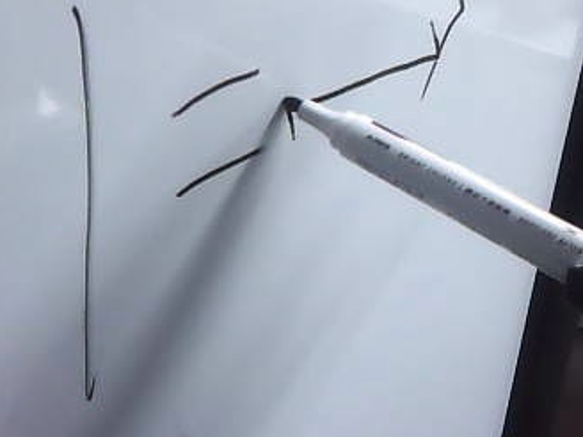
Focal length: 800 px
Ranking the spot at pixel 319,212 and the spot at pixel 338,327 by distance from the camera, which comes out farther? Return JSON.
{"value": "spot at pixel 338,327"}

Of the spot at pixel 335,153 and the spot at pixel 521,123, which has the smaller depth? Return JSON.
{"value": "spot at pixel 335,153"}

What's the depth of the spot at pixel 160,301 in this frame? [m] No need to be exact. Return JSON.
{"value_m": 0.27}

Tell me the distance from the camera to the spot at pixel 59,187. [m] No need to be exact. Return JSON.
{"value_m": 0.22}

Please tell me the depth of the spot at pixel 235,75 as seen from the camera. [m] No need to be exact. Return JSON.
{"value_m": 0.24}

